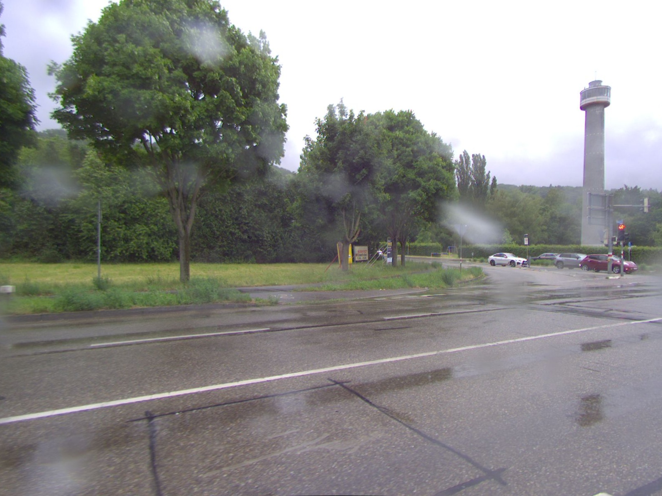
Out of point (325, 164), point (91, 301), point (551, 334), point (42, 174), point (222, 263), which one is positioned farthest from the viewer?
point (42, 174)

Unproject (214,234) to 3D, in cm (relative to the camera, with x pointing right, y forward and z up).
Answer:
(-1240, 4406, 144)

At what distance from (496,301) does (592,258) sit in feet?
94.7

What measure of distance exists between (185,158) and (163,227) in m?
30.3

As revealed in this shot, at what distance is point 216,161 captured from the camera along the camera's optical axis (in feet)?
51.2

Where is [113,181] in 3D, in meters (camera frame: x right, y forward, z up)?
(-21.70, 41.56, 6.38)

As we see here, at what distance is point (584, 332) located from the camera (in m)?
7.16

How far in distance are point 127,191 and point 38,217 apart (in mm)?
7703

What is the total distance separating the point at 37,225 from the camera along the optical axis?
3810 centimetres

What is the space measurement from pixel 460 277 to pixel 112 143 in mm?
16637

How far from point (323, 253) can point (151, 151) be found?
3314cm

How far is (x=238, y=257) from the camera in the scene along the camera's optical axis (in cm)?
4480

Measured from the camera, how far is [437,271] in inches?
805

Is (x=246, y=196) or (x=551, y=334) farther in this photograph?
(x=246, y=196)

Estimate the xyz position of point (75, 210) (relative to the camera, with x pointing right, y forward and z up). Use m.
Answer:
(-24.42, 39.79, 3.45)

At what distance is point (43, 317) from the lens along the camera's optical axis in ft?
29.9

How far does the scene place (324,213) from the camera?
22.0 meters

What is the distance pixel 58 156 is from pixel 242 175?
34.4 m

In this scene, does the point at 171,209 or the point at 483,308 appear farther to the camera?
the point at 171,209

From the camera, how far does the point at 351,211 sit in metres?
22.3

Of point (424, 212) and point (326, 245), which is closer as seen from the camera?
point (424, 212)

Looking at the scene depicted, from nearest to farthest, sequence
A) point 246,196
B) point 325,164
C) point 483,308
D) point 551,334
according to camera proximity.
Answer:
point 551,334, point 483,308, point 325,164, point 246,196

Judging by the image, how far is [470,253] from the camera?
244 ft
